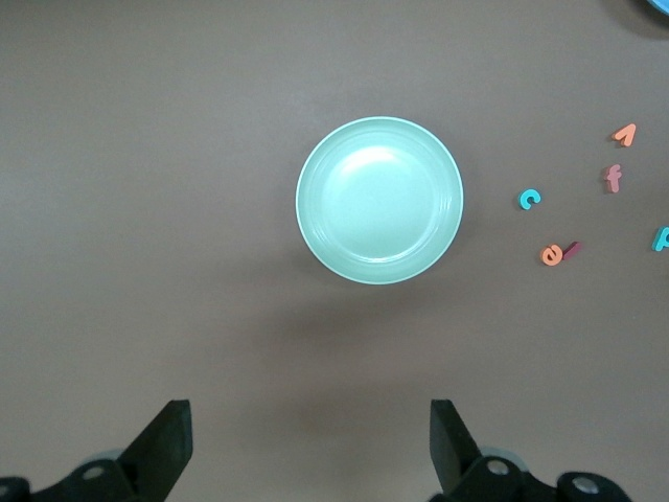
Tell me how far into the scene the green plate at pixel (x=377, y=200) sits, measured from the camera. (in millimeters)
491 millimeters
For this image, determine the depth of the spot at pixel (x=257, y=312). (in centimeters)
52.8 centimeters
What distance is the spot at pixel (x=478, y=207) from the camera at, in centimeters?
50.2 centimeters
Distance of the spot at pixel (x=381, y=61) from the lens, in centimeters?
46.7 centimeters
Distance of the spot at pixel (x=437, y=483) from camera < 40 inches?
Yes
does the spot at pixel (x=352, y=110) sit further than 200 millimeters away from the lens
Yes
